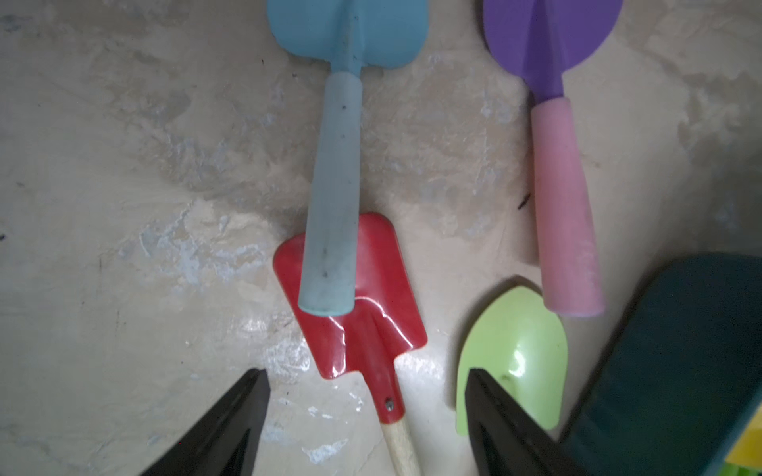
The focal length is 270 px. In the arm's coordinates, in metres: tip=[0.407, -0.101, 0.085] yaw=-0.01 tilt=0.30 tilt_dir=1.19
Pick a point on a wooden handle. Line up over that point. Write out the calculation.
Wooden handle: pixel (401, 448)
Spot straight below the gripper: (358, 311)
Error right in the picture ≈ 0.024 m
Error up in the picture ≈ -0.078 m
Picture right, in the arm's axes = (cos(yaw), sin(yaw)) = (cos(-0.01), sin(-0.01)) = (1.000, -0.010)
Picture up, in the arm's axes = (-sin(yaw), cos(yaw)) = (0.010, 1.000)
Move = error right * picture right + error up * picture up = 0.024 * (1.000, -0.010) + (-0.078) * (0.010, 1.000) = (0.023, -0.078) m
New position = tip + move = (0.407, -0.101) + (0.023, -0.078) = (0.430, -0.179) m
Distance to move = sqrt(0.023^2 + (-0.078)^2) = 0.081 m
Lined up before moving (within 0.02 m)? 0.081 >= 0.02, so no
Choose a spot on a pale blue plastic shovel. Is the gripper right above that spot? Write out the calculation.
Pale blue plastic shovel: pixel (335, 185)
Spot straight below the gripper: (358, 311)
Error right in the picture ≈ -0.010 m
Error up in the picture ≈ 0.064 m
Picture right, in the arm's axes = (cos(yaw), sin(yaw)) = (cos(-0.01), sin(-0.01)) = (1.000, -0.010)
Picture up, in the arm's axes = (-sin(yaw), cos(yaw)) = (0.010, 1.000)
Move = error right * picture right + error up * picture up = -0.010 * (1.000, -0.010) + 0.064 * (0.010, 1.000) = (-0.009, 0.064) m
New position = tip + move = (0.407, -0.101) + (-0.009, 0.064) = (0.398, -0.037) m
Distance to move = sqrt((-0.009)^2 + 0.064^2) = 0.065 m
Lined up (within 0.02 m)? 0.065 >= 0.02, so no
